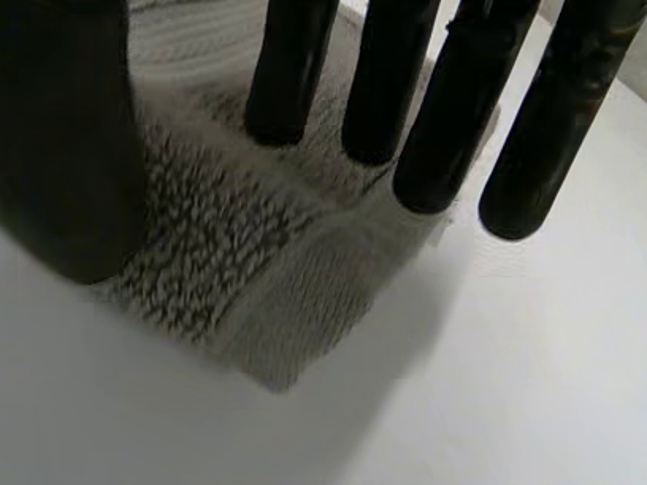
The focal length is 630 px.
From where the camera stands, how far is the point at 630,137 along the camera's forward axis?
0.465 m

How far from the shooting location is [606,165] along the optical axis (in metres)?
0.385

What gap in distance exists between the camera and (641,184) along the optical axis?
1.298ft

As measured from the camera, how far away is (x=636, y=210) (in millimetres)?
355
